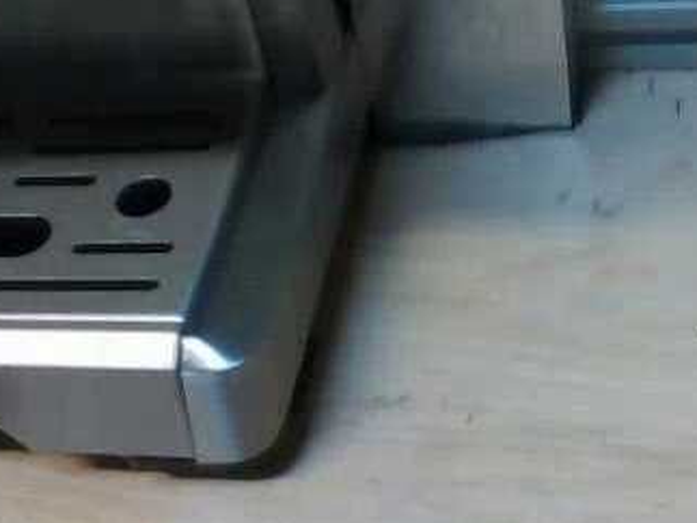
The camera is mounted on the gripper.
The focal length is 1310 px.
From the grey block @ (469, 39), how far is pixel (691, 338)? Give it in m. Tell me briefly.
They're about 0.139 meters apart.

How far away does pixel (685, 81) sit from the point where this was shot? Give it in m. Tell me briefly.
Roughly 0.512 meters.

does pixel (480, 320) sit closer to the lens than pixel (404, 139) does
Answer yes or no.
yes

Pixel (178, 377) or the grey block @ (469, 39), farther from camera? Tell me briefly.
The grey block @ (469, 39) is farther.

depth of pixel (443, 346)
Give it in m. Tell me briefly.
Somewhere near 0.444 meters.

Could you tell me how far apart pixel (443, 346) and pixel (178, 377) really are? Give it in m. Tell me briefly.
Straight line: 0.098 meters.

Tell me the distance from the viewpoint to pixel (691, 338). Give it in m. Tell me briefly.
Maybe 0.425 meters.

